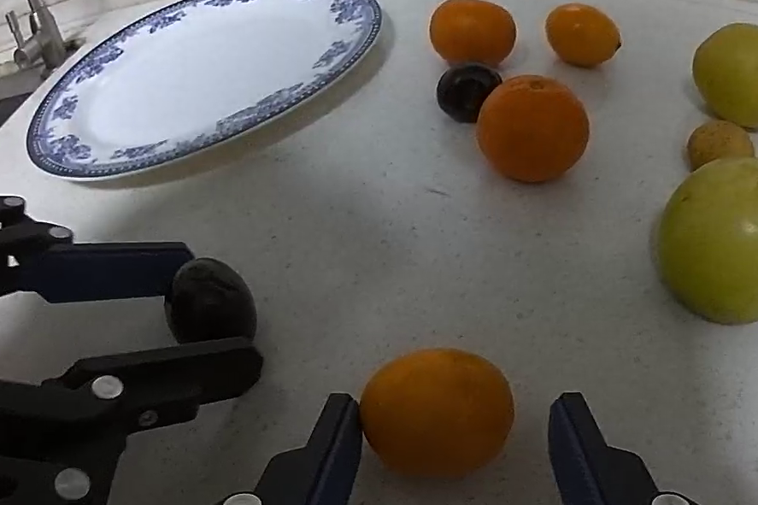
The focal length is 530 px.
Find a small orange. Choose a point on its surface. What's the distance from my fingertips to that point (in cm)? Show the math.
Where the fingertips would meet: at (458, 407), depth: about 12.9 cm
Small orange: at (439, 408), depth: about 10.0 cm
Forward = object depth - fingertip depth = 10.0 - 12.9 = -2.9 cm
Right of the fingertips: about -0.4 cm
Down from the fingertips: about -0.8 cm
Total distance = sqrt(forward^2 + right^2 + down^2) = sqrt((-2.9)^2 + (-0.4)^2 + (-0.8)^2) = 3.0 cm
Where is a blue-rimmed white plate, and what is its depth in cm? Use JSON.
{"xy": [216, 64], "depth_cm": 25.7}
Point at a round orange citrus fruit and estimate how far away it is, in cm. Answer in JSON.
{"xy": [468, 30], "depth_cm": 21.9}
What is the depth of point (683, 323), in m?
0.145
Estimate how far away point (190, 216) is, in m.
0.181
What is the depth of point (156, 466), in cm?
11.8
